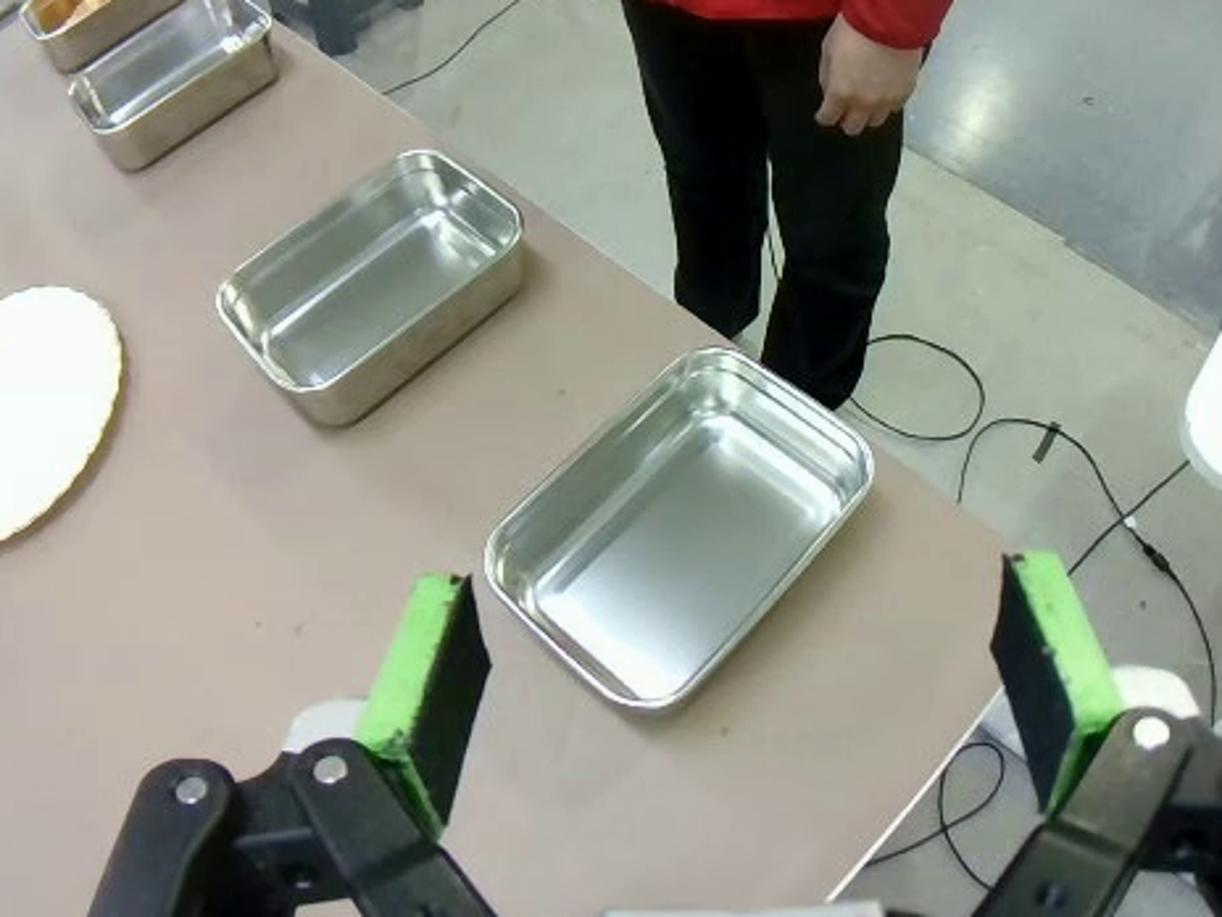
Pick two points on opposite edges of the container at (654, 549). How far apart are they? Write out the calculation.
Actual size: about 18.7 cm
Edges: (555, 652), (799, 393)
Size in the image = sqrt((799 - 555)^2 + (652 - 393)^2) = 356 px
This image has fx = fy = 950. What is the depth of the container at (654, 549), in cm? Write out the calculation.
Depth = focal length * actual size / size in the image = 950 * 18.7 / 356 = 49.9 cm
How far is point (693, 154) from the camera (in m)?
1.219
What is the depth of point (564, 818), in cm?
41.9
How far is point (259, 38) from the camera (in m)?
0.731
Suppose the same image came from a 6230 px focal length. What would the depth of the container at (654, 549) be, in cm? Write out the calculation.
Depth = focal length * actual size / size in the image = 6230 * 18.7 / 356 = 327.2 cm
